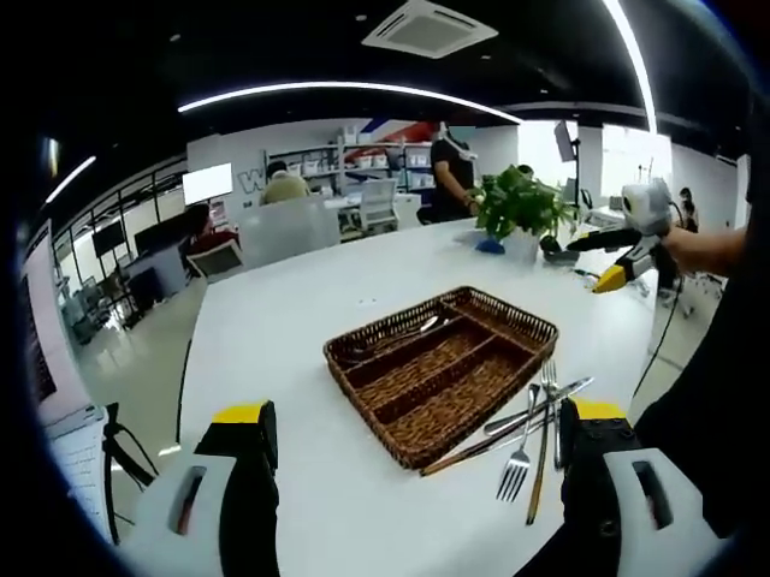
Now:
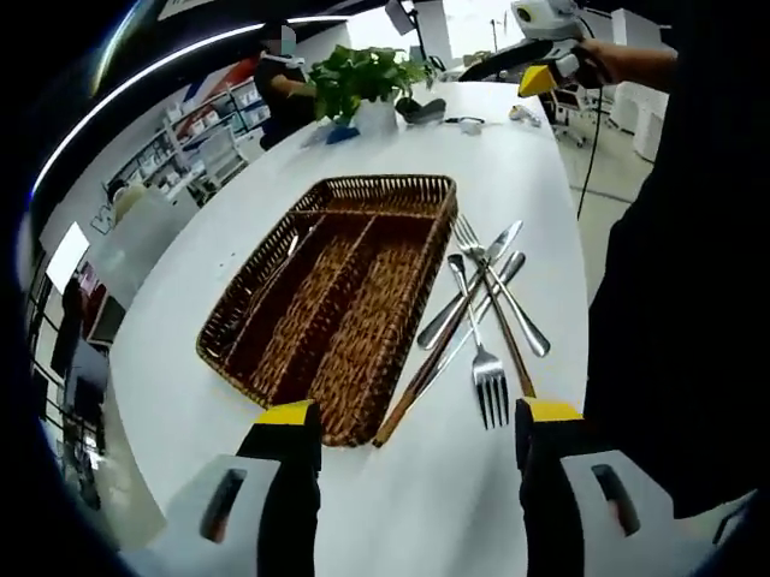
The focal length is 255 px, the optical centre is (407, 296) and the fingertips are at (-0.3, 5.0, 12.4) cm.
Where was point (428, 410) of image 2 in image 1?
[468, 470]
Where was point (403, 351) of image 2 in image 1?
[472, 429]
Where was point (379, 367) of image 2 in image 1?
[452, 430]
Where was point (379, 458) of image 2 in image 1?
[418, 483]
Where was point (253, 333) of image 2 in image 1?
[375, 365]
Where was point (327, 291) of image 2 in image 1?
[442, 370]
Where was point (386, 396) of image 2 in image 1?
[446, 448]
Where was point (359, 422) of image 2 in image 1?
[418, 455]
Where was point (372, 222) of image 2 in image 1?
[492, 339]
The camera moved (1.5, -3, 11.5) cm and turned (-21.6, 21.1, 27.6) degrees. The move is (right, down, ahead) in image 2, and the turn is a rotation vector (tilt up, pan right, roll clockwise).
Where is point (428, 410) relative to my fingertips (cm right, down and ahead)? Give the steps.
In image 1: (468, 470)
Lens distortion: too large to triangulate
Depth by eye ≈ 20.7 cm
Right of the camera ≈ 1.8 cm
Down from the camera ≈ 10.0 cm
Offset = (right, down, depth) - fingertips = (1.8, 10.0, 20.7) - (-0.3, 5.0, 12.4) = (2.1, 5.0, 8.3) cm
Is that point where the fingertips would close? no
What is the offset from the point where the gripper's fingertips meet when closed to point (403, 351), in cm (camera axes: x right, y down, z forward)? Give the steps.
In image 1: (472, 429)
Lens distortion: too large to triangulate
Depth by eye ≈ 23.2 cm
Right of the camera = (x - centre x) × depth / focal length = (403 - 407) × 23.2 / 255 = -0.4 cm
Down from the camera = (y - centre y) × depth / focal length = (351 - 296) × 23.2 / 255 = 5.0 cm
Offset = (right, down, depth) - fingertips = (-0.4, 5.0, 23.2) - (-0.3, 5.0, 12.4) = (-0.1, 0.0, 10.8) cm
Is that point where the fingertips would close? no
